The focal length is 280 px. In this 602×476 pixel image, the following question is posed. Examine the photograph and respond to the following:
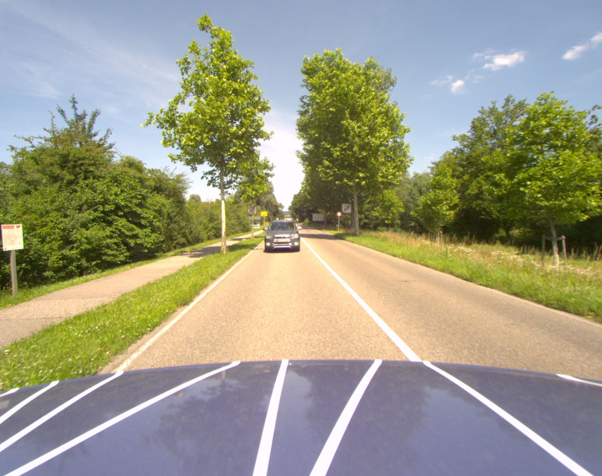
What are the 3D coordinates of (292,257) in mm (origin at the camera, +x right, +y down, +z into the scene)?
(-457, 853, 12637)

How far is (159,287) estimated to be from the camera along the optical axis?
693cm

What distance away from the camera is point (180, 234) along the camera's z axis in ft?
61.2

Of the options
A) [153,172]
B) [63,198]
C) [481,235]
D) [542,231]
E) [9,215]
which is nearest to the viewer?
[9,215]

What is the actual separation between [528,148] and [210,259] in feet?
49.6

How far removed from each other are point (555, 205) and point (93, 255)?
56.9 ft

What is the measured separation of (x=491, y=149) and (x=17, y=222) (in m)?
36.9

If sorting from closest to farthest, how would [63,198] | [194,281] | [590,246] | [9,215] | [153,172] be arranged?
[194,281] → [9,215] → [63,198] → [153,172] → [590,246]

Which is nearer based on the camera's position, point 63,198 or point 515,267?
point 515,267

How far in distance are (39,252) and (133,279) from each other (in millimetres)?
2851

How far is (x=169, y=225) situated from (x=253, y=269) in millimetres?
10537

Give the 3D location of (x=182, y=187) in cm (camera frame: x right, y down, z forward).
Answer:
(-830, -355, 1852)

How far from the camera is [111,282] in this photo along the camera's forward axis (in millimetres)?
8458

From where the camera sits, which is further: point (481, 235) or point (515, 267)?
point (481, 235)

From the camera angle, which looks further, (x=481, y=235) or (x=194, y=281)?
(x=481, y=235)

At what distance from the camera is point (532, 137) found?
37.4ft

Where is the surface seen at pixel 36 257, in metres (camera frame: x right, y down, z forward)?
(-8.20, 0.59, 8.08)

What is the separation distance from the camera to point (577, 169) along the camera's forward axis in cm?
1028

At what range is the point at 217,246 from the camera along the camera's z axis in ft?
64.6

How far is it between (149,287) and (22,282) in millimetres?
3760

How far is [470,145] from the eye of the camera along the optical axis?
28.7m

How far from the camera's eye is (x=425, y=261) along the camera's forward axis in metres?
9.99

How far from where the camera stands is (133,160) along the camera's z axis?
47.2 feet
